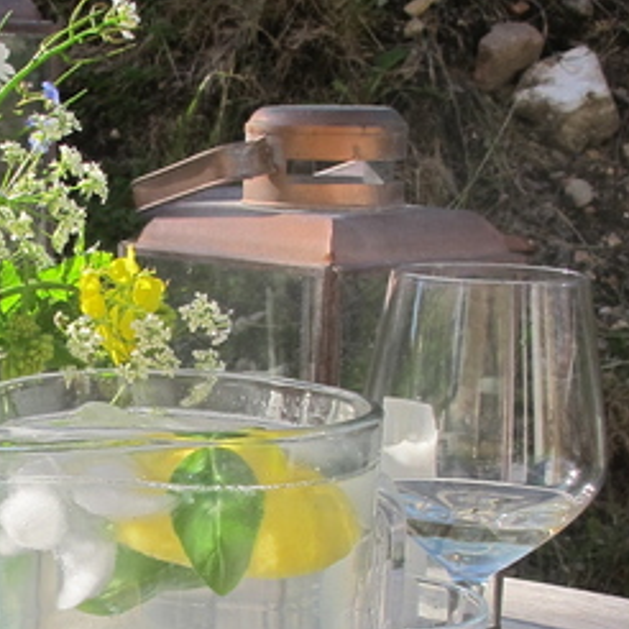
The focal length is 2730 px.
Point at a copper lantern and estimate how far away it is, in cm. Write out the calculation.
Position in the image: (300, 236)
Opposite edges: (136, 239), (504, 236)
Span in the image = sqrt((504 - 136)^2 + (239 - 236)^2) = 368 px
Physical span: about 16.6 cm
Distance from the camera = focal length * physical span / span in the image = 2730 * 16.6 / 368 = 123.1 cm
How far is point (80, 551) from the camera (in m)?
0.83
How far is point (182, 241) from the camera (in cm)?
125.4
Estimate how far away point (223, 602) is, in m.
0.83
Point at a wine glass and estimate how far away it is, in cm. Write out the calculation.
Position in the image: (489, 410)
Opposite edges: (487, 267), (489, 579)
Span in the image = sqrt((489 - 487)^2 + (579 - 267)^2) = 312 px
Physical span: about 11.4 cm
Distance from the camera = focal length * physical span / span in the image = 2730 * 11.4 / 312 = 99.8 cm
